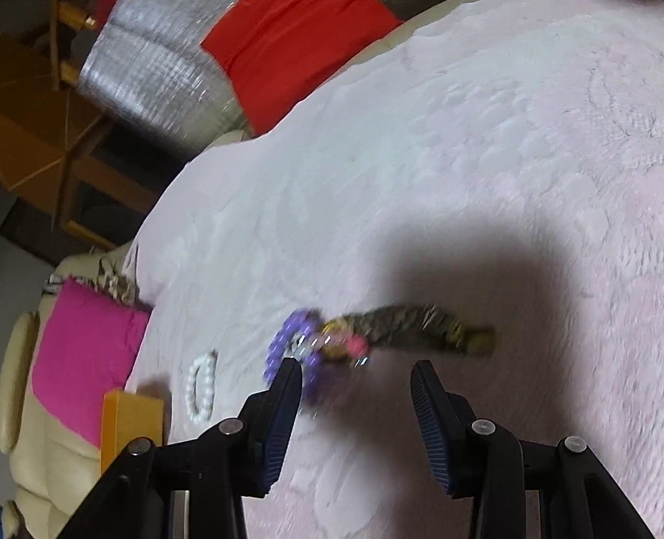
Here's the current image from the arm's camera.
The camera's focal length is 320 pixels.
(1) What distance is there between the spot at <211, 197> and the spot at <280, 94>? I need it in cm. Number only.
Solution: 27.4
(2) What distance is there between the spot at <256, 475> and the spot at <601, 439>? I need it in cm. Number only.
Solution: 11.1
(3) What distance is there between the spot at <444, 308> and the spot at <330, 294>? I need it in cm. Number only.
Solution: 7.6
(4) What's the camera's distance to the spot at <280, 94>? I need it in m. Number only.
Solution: 0.595
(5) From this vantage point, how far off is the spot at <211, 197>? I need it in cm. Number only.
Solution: 51.2
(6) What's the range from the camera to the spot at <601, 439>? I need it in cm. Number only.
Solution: 6.7
